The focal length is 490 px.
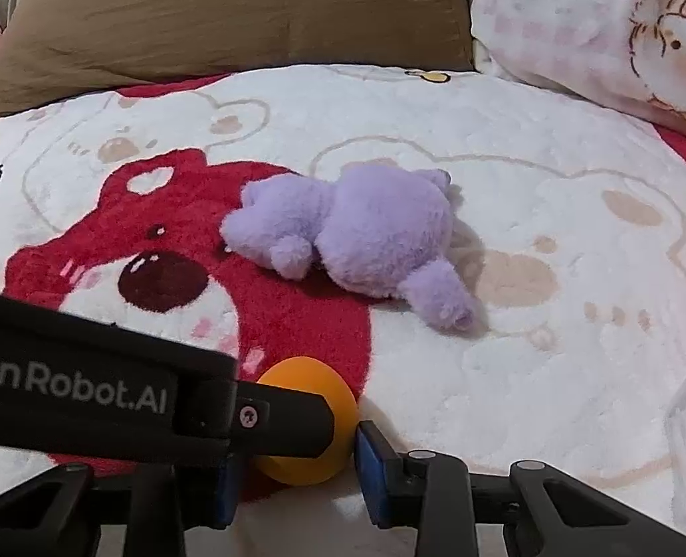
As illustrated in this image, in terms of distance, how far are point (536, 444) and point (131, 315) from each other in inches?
7.25

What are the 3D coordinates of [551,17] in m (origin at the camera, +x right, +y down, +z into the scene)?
(0.162, -0.202, 0.318)

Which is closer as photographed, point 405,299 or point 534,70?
point 405,299

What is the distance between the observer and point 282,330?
206mm

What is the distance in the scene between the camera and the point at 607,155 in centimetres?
28.2

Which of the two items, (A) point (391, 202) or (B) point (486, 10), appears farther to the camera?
(B) point (486, 10)

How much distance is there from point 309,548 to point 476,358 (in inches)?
3.78

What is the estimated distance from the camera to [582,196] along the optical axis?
0.255 meters

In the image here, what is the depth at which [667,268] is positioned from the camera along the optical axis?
20.9 centimetres

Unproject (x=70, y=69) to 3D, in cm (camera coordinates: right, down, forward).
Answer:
(-30.3, -24.8, 46.7)

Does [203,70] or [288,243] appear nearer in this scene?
[288,243]

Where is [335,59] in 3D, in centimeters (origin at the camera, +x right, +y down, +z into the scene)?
(-0.4, -19.3, 40.6)

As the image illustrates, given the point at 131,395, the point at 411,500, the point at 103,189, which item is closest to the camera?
the point at 131,395

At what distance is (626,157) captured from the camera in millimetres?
279

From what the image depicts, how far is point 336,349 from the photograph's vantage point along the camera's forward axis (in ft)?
0.649

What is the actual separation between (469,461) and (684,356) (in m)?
0.109

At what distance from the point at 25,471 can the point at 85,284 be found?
11.1 centimetres

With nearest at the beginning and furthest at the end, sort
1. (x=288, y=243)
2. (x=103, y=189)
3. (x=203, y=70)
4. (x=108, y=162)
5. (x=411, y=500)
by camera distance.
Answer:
1. (x=411, y=500)
2. (x=288, y=243)
3. (x=103, y=189)
4. (x=108, y=162)
5. (x=203, y=70)

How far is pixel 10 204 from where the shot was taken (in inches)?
12.90

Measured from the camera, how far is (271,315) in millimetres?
212

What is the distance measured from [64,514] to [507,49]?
40.9 cm

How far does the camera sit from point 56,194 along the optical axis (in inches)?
12.86

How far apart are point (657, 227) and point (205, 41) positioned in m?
0.406
